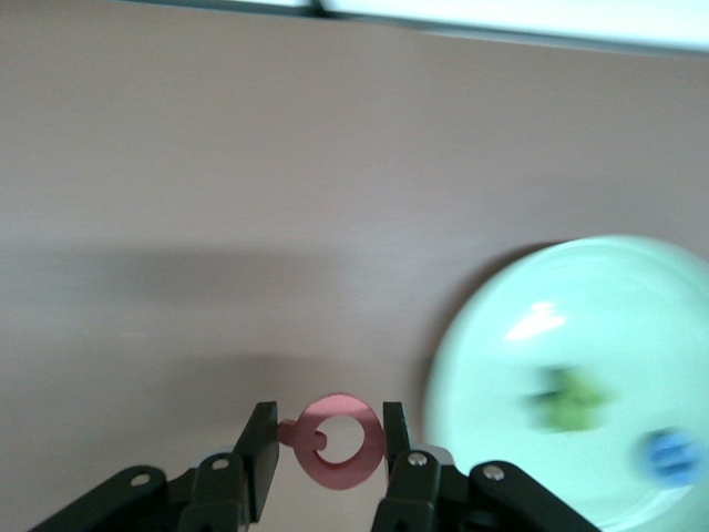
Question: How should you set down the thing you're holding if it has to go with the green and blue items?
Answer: Lower it gently, then open the fingers.

Question: Report the depth value at point (4,320). Report lengths in millimetres. No need to be exact.
Answer: 238 mm.

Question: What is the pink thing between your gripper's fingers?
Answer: It's a small pink ring-shaped piece with a round hole in the middle and a little knob on its side.

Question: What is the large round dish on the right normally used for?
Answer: It's a plate, normally used for holding or serving food.

